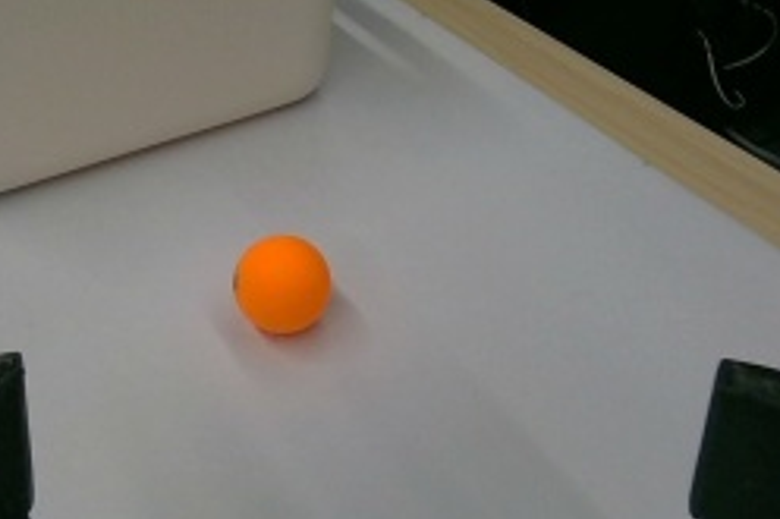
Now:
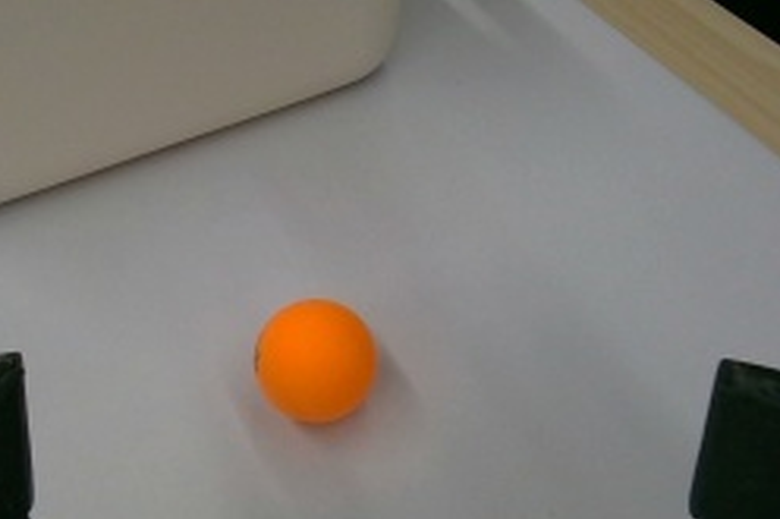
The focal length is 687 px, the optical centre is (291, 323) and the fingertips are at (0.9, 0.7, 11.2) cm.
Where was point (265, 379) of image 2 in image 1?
[242, 296]
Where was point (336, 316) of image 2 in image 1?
[299, 246]
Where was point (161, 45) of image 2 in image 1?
[147, 55]
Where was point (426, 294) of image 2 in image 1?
[366, 249]
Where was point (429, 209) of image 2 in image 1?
[364, 192]
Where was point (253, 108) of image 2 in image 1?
[217, 117]
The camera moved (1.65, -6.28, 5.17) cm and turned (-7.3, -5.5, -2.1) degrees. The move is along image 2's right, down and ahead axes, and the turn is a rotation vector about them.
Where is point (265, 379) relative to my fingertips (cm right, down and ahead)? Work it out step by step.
Match in image 1: (242, 296)
Lens distortion: small
With the camera's turn undone = (242, 296) rotated by (7.3, 5.5, 2.1) degrees = (311, 207)
Parallax in y = 207 - 379 = -172 px
Pixels from centre = 207 - 323 = -116 px
Depth = (focal length × move down - pixels from centre × move ahead) / parallax = (687 × (-6.28) - (-116) × 5.17) / (-172) = (-4314.36 - (-599.72)) / (-172) = -3714.64 / (-172) = 21.6 cm
Right of the camera = (x - centre x) × depth / focal length = (265 - 291) × 21.6 / 687 = -0.8 cm
Down from the camera = (y - centre y) × depth / focal length = (379 - 323) × 21.6 / 687 = 1.8 cm
Offset = (right, down, depth) - fingertips = (-0.8, 1.8, 21.6) - (0.9, 0.7, 11.2) = (-1.7, 1.1, 10.4) cm
Between the fingers? no
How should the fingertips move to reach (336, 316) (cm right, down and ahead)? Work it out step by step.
Match in image 1: (299, 246)
Lens distortion: small
With the camera's turn undone = (299, 246) rotated by (7.3, 5.5, 2.1) degrees = (371, 156)
Parallax in y = 156 - 316 = -160 px
Pixels from centre = 156 - 323 = -167 px
Depth = (focal length × move down - pixels from centre × move ahead) / parallax = (687 × (-6.28) - (-167) × 5.17) / (-160) = (-4314.36 - (-863.39)) / (-160) = -3450.97 / (-160) = 21.6 cm
Right of the camera = (x - centre x) × depth / focal length = (336 - 291) × 21.6 / 687 = 1.4 cm
Down from the camera = (y - centre y) × depth / focal length = (316 - 323) × 21.6 / 687 = -0.2 cm
Offset = (right, down, depth) - fingertips = (1.4, -0.2, 21.6) - (0.9, 0.7, 11.2) = (0.5, -0.9, 10.4) cm
Between the fingers? no
